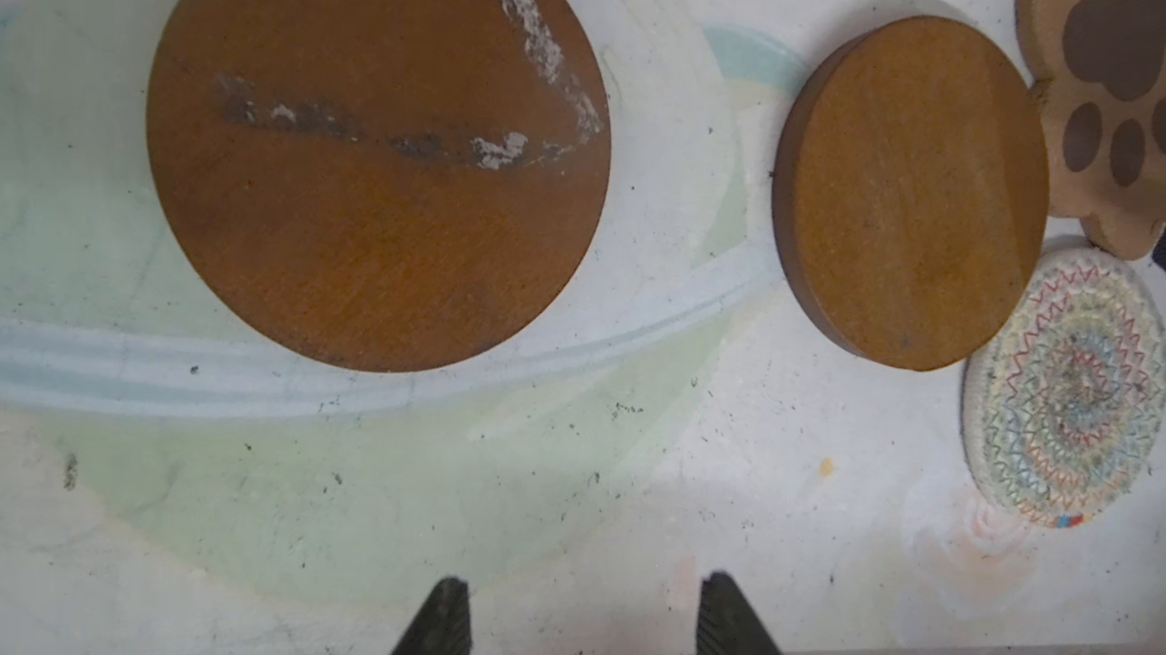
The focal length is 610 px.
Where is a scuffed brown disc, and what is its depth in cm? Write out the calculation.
Pixel: (382, 104)
Endpoints: (148, 132), (608, 132)
Size in the image = 608 − 148 = 460 px
Actual size ≈ 10.7 cm
Depth = focal length × actual size / size in the image = 610 × 10.7 / 460 = 14.2 cm
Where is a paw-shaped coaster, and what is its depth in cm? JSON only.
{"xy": [1131, 55], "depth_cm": 23.8}
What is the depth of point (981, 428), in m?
0.225
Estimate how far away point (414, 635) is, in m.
0.080
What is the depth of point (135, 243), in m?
0.145
